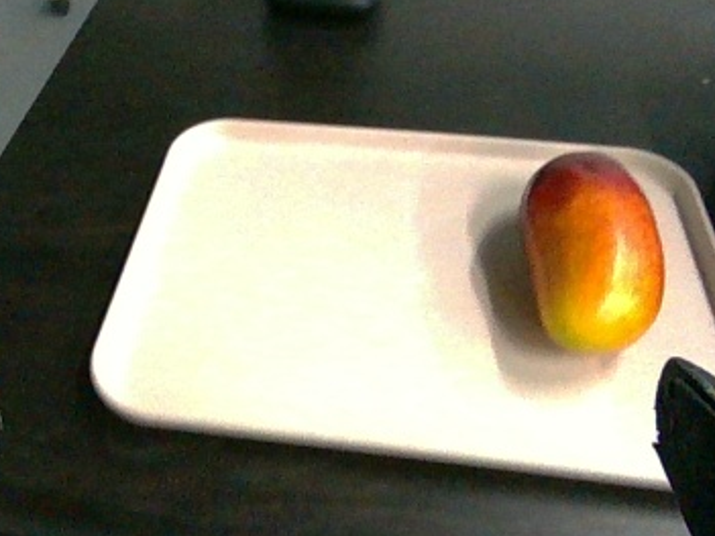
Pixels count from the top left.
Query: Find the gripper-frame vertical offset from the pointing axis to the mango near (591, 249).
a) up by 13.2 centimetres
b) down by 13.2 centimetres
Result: b)
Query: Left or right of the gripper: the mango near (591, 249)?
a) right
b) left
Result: a)
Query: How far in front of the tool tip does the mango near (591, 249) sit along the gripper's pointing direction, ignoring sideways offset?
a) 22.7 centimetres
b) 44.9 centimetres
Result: a)
